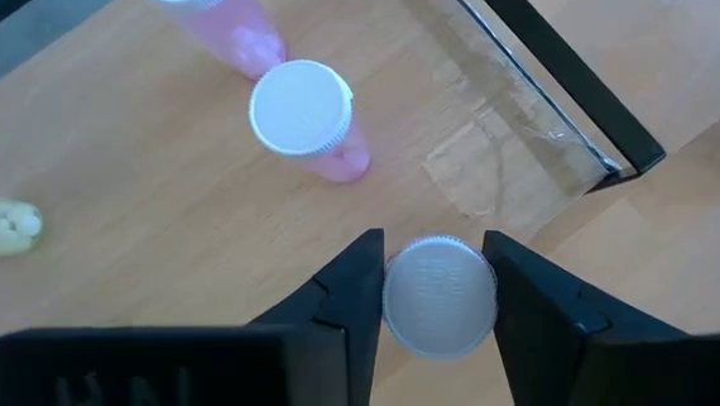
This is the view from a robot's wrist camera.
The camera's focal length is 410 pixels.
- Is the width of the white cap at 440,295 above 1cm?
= Yep
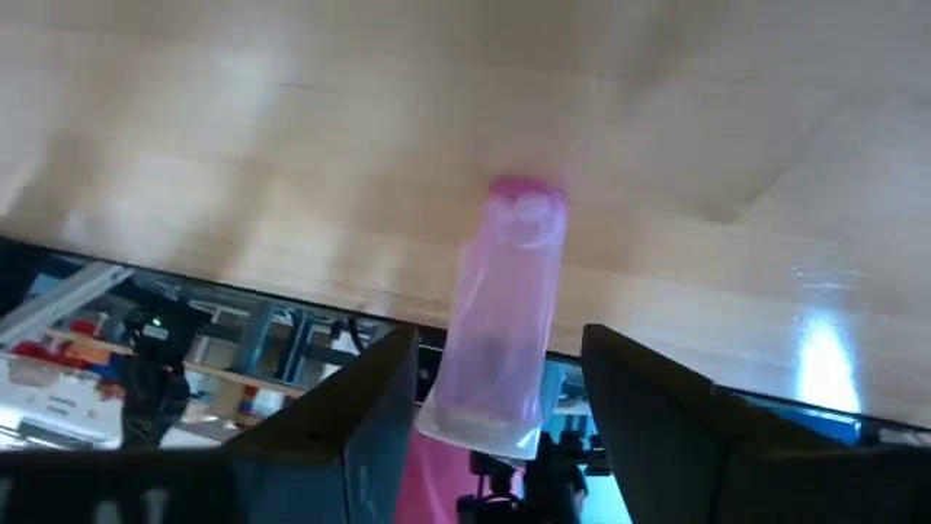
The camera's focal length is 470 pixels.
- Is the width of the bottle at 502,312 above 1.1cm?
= Yep
